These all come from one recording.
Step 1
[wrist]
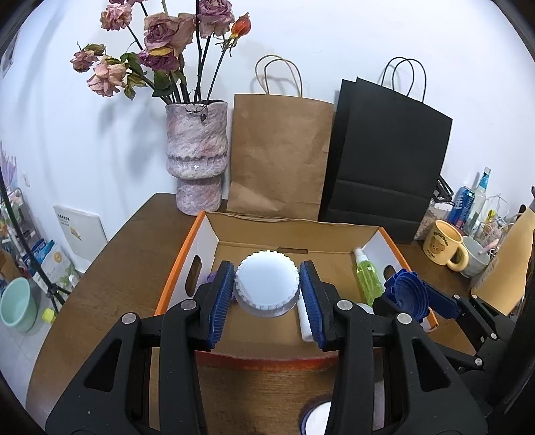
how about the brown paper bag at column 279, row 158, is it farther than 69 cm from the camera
no
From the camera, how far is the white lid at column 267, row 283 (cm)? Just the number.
10.9
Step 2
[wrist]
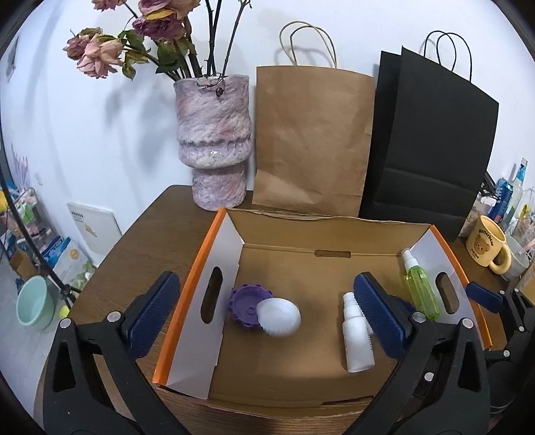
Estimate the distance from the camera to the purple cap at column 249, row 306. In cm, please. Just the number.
20.5
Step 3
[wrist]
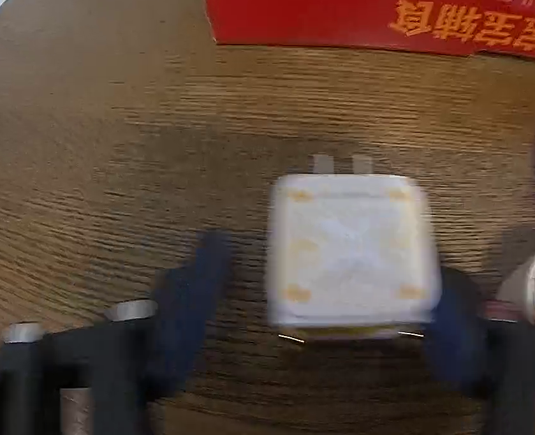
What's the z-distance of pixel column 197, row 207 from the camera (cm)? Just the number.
14.4
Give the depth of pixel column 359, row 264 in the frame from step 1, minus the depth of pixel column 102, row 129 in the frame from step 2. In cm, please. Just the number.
-9.4
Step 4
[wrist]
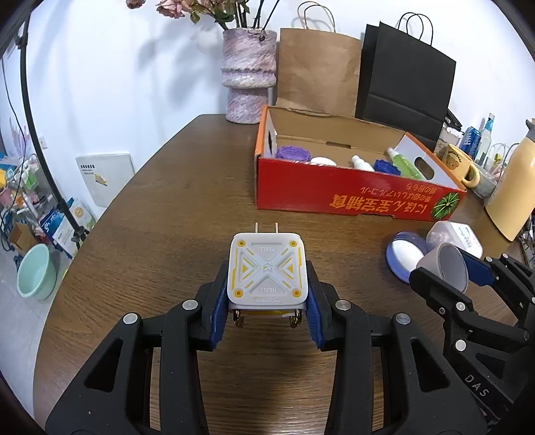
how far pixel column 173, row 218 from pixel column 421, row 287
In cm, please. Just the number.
25.1
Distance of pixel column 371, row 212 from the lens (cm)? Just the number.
24.1
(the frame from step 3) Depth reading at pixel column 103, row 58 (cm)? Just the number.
18.7
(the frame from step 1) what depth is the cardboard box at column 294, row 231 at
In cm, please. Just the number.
35.2
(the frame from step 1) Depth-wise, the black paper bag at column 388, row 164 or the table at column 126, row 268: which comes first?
table
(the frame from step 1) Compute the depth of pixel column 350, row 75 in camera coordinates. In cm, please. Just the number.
35.0
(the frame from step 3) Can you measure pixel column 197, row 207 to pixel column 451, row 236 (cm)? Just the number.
9.2
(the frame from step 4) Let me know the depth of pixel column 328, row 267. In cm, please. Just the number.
19.1
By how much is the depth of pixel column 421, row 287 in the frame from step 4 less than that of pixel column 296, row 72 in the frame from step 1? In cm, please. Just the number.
26.0
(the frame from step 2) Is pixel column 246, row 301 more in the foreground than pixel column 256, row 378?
no
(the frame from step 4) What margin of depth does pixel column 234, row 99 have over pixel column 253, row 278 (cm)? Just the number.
33.7
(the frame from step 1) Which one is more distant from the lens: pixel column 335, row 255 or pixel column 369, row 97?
pixel column 335, row 255
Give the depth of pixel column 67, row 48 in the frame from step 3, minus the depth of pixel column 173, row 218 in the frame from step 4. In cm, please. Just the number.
-3.1
